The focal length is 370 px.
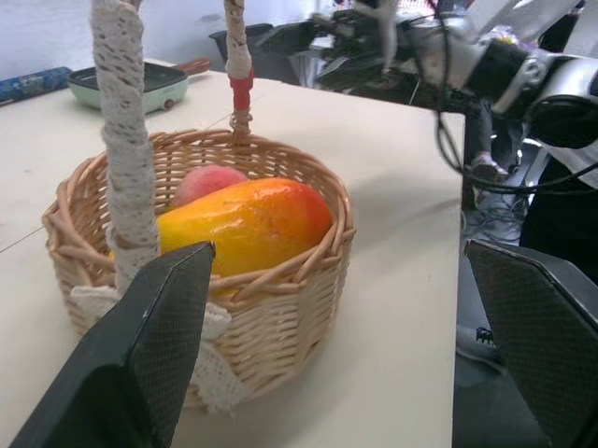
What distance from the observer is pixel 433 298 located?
0.32 metres

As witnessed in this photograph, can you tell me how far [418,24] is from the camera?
1.092 feet

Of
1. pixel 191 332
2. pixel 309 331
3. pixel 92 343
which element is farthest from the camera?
pixel 309 331

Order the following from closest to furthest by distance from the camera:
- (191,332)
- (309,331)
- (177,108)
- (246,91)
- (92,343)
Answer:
1. (92,343)
2. (191,332)
3. (309,331)
4. (246,91)
5. (177,108)

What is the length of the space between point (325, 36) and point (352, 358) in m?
0.28

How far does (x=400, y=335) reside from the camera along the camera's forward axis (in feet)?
0.93

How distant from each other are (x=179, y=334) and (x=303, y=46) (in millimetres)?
337

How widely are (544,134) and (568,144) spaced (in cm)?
2.3

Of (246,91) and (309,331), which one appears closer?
(309,331)

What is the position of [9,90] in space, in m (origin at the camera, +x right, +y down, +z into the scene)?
(-0.499, -0.236, 0.627)

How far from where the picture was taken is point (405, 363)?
0.26 meters

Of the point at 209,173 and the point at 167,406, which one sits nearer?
the point at 167,406

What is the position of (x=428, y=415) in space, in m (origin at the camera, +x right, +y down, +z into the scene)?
(0.084, 0.123, 0.234)

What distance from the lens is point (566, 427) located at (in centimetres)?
6.4

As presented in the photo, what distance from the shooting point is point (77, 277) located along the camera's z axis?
0.19 meters

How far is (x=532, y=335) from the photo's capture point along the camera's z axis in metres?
0.07

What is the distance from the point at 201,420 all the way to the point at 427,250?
0.26m

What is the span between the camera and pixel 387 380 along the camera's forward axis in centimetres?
25.1

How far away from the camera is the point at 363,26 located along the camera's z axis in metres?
0.32

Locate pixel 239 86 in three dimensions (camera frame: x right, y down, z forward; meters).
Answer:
(-0.046, -0.111, 0.290)

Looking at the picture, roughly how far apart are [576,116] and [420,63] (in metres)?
0.14

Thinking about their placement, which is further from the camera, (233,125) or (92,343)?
(233,125)

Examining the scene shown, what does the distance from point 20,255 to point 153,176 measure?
26.5cm
